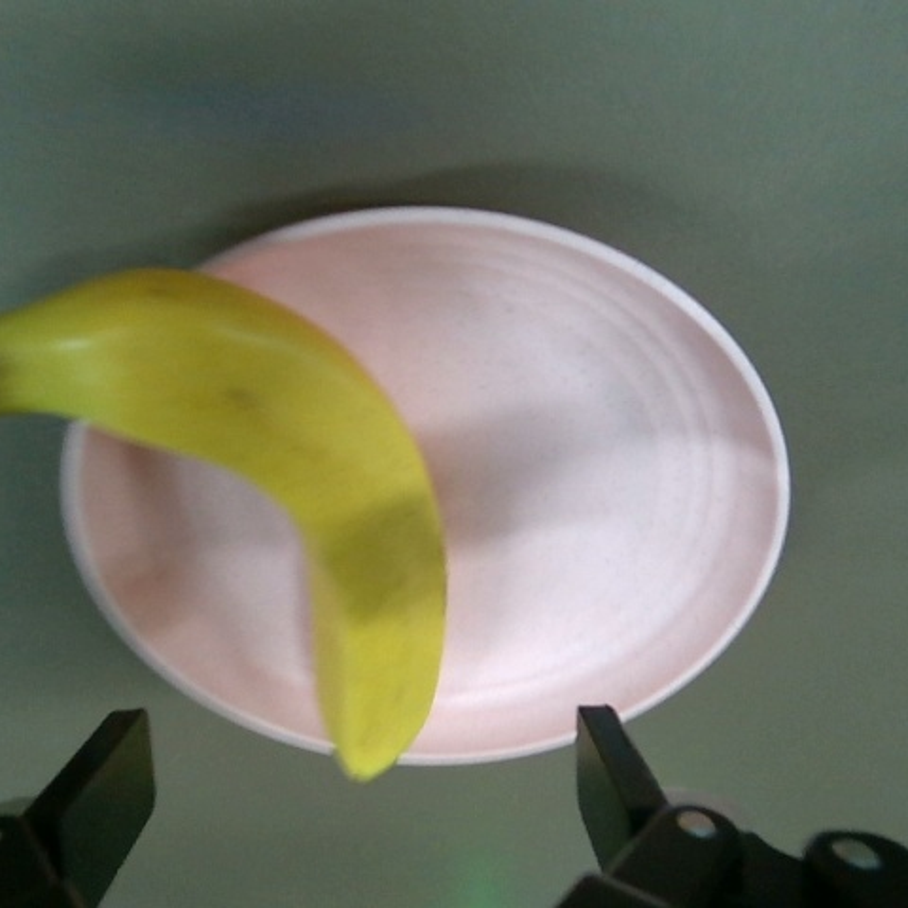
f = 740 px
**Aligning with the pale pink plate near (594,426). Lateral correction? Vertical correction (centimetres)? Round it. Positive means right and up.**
(+6, +6)

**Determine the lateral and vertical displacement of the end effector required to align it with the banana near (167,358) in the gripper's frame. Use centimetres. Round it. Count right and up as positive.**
(-4, +8)

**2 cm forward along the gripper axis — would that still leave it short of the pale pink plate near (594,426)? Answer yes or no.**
yes

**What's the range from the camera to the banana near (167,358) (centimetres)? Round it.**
15

